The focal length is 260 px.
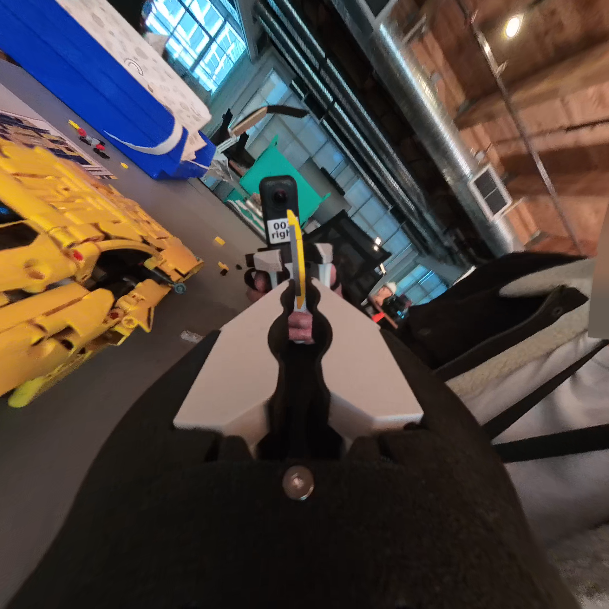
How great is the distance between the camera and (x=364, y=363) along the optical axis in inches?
3.19

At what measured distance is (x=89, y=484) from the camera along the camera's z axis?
53 mm

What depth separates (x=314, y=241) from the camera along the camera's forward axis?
1.507 meters

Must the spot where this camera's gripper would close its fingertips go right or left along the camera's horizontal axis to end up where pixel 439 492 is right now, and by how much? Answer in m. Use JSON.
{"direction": "right", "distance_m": 0.026}

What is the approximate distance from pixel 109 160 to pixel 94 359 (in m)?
0.351

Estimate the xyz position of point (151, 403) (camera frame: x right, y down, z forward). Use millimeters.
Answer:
(-41, 27, 69)

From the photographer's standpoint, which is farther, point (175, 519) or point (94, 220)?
point (94, 220)

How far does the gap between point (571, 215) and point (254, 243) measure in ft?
14.778

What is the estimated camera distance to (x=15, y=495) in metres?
0.095

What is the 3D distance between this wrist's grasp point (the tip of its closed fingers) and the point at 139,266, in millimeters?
121

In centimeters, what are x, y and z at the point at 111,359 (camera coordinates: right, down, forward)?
(-12.1, 3.4, 16.0)

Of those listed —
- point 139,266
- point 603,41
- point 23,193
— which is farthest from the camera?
point 603,41

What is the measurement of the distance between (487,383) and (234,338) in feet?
0.990

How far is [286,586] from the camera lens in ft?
0.125

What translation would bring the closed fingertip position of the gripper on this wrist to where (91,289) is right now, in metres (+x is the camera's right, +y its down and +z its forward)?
(-0.134, 0.005, 0.008)

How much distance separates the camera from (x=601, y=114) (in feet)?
7.770

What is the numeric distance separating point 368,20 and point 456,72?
4.904 feet

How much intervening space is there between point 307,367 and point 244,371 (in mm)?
244

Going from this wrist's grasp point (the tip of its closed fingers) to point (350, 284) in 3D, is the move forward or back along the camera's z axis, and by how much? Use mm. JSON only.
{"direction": "forward", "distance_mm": 1161}

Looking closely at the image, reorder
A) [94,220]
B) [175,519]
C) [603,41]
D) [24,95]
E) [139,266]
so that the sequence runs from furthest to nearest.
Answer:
[603,41], [24,95], [139,266], [94,220], [175,519]

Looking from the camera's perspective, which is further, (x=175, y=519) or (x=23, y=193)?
(x=23, y=193)

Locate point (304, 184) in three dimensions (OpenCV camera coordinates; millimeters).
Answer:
(-2, -629, 1342)

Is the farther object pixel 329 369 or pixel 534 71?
pixel 534 71

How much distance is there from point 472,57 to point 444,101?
1.694 feet

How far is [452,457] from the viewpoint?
2.26 inches

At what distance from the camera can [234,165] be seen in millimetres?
2524

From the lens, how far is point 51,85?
0.374m
